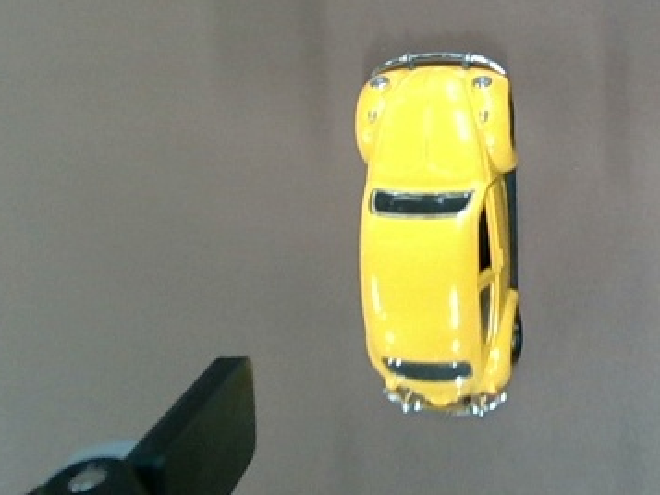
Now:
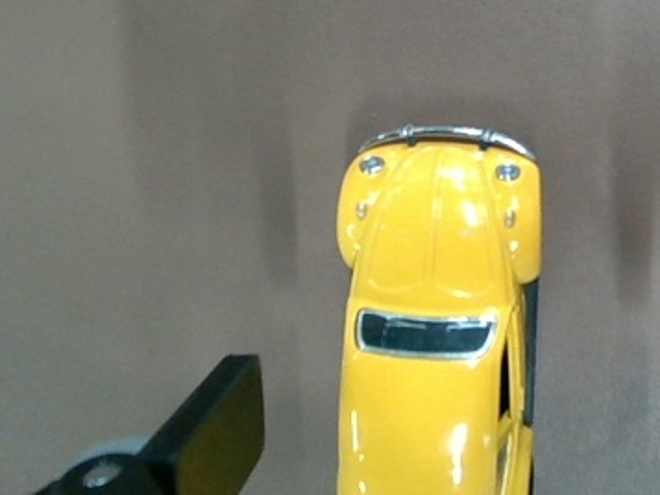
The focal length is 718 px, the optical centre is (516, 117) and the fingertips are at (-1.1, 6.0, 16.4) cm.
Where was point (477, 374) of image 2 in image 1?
[460, 228]
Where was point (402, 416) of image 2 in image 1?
[406, 264]
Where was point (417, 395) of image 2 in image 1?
[416, 248]
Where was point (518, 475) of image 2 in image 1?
[503, 319]
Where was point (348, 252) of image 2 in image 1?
[364, 149]
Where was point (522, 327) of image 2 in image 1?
[502, 205]
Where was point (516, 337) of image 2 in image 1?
[494, 209]
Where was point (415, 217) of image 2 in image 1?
[412, 119]
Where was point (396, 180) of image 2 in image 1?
[397, 92]
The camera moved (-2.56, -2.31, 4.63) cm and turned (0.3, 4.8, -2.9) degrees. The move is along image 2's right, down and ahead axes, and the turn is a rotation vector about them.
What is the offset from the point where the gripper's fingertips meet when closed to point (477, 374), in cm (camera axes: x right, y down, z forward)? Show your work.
Match in image 1: (460, 228)
Lens distortion: small
Without the rotation = (460, 228) rotated by (-0.3, -4.8, 2.9) degrees = (393, 228)
Disparity in y = 228 - 374 = -146 px
Pixels from centre = 228 - 117 = 111 px
Depth = (focal length * move down - pixels from centre * move ahead) / disparity = (718 * (-2.31) - 111 * 4.63) / (-146) = (-1658.58 - 513.93) / (-146) = -2172.51 / (-146) = 14.9 cm
Right of the camera = (x - centre x) * depth / focal length = (477 - 516) * 14.9 / 718 = -0.8 cm
Down from the camera = (y - centre y) * depth / focal length = (374 - 117) * 14.9 / 718 = 5.3 cm
Offset = (right, down, depth) - fingertips = (-0.8, 5.3, 14.9) - (-1.1, 6.0, 16.4) = (0.3, -0.7, -1.5) cm
Between the fingers? yes
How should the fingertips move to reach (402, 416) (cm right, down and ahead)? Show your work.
Match in image 1: (406, 264)
Lens distortion: small
Without the rotation = (406, 264) rotated by (-0.3, -4.8, 2.9) degrees = (336, 263)
Disparity in y = 263 - 416 = -153 px
Pixels from centre = 263 - 117 = 146 px
Depth = (focal length * move down - pixels from centre * move ahead) / disparity = (718 * (-2.31) - 146 * 4.63) / (-153) = (-1658.58 - 675.98) / (-153) = -2334.56 / (-153) = 15.3 cm
Right of the camera = (x - centre x) * depth / focal length = (402 - 516) * 15.3 / 718 = -2.4 cm
Down from the camera = (y - centre y) * depth / focal length = (416 - 117) * 15.3 / 718 = 6.4 cm
Offset = (right, down, depth) - fingertips = (-2.4, 6.4, 15.3) - (-1.1, 6.0, 16.4) = (-1.3, 0.4, -1.1) cm
Between the fingers? yes
